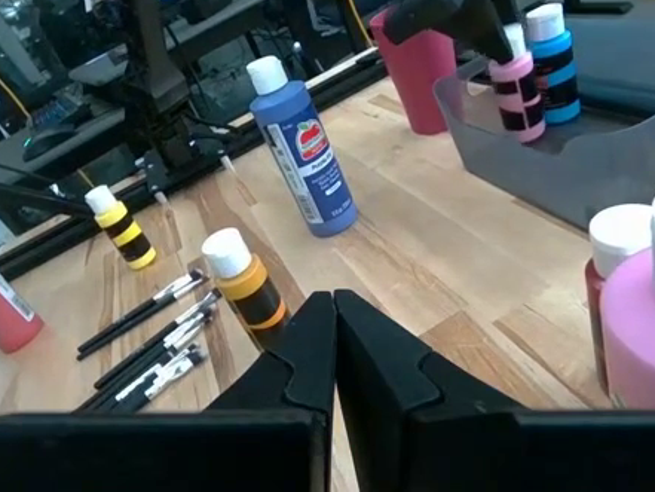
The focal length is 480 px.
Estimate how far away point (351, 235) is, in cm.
43.8
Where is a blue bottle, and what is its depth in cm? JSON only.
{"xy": [281, 106], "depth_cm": 38.4}
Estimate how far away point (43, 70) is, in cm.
344.9
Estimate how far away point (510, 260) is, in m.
0.34
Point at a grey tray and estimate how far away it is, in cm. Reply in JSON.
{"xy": [602, 162], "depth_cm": 29.1}
